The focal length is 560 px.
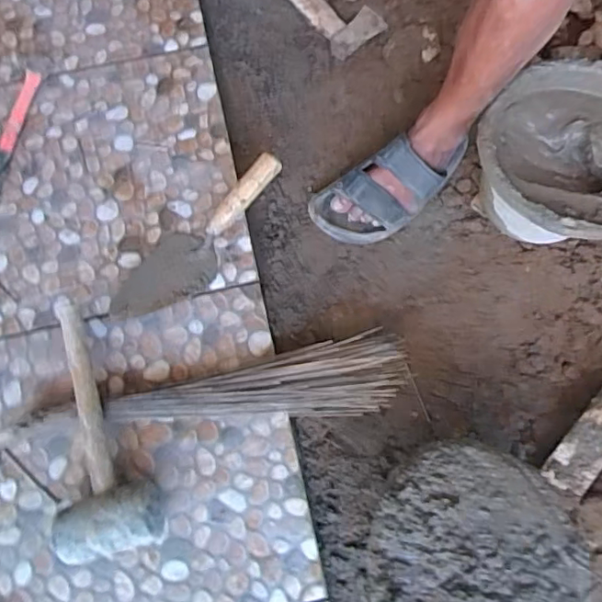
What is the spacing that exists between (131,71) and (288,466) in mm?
633

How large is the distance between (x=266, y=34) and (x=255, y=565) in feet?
2.585

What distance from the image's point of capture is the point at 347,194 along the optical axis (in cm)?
77.9

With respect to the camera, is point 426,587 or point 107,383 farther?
point 107,383

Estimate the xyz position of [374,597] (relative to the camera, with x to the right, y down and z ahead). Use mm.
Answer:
(70, 281, 530)

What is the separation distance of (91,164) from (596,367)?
777mm

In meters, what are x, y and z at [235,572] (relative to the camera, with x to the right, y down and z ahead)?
(-0.078, 0.324, 0.670)

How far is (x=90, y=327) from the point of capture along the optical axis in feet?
2.432

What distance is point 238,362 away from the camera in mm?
739

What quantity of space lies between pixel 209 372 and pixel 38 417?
0.218 m

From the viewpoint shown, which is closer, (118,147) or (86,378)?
(86,378)

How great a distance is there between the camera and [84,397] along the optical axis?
2.213 feet

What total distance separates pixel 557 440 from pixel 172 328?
529 millimetres

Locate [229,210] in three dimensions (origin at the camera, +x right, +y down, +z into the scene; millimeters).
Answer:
(-95, -120, 738)

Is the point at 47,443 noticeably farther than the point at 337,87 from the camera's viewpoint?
No

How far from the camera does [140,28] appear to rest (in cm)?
88.2

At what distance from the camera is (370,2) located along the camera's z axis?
0.919 meters

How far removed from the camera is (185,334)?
751mm

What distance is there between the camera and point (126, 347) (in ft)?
2.442

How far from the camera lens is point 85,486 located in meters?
0.709

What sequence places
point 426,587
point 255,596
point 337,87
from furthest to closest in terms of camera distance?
point 337,87, point 255,596, point 426,587

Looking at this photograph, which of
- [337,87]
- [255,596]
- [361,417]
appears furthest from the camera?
[337,87]

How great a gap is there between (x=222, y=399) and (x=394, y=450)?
0.239 metres
